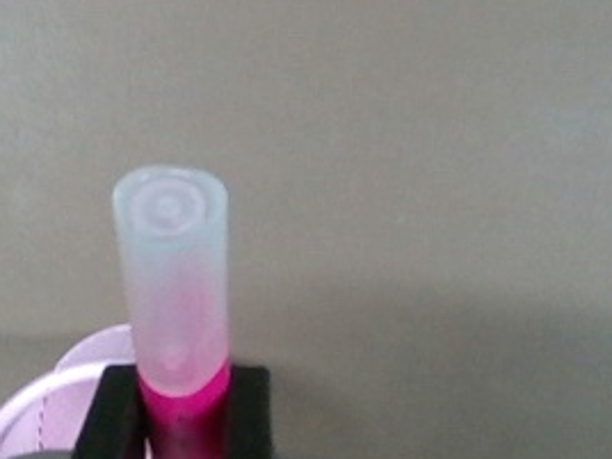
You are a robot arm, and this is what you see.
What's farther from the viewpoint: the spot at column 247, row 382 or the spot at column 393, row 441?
the spot at column 393, row 441
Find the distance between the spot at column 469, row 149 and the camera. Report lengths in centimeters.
about 37.2 cm
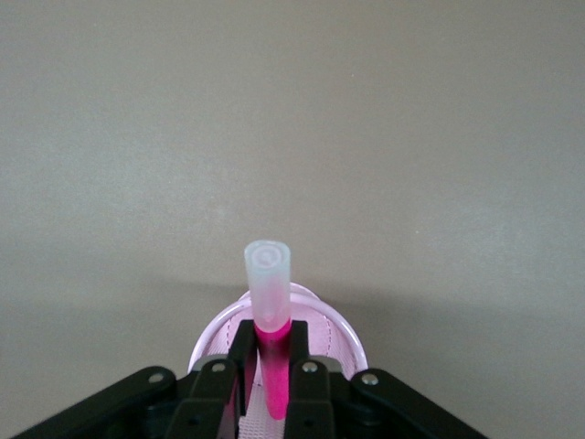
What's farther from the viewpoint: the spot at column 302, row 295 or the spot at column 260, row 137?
the spot at column 260, row 137
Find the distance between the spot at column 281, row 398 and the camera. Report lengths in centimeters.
about 17.2 cm
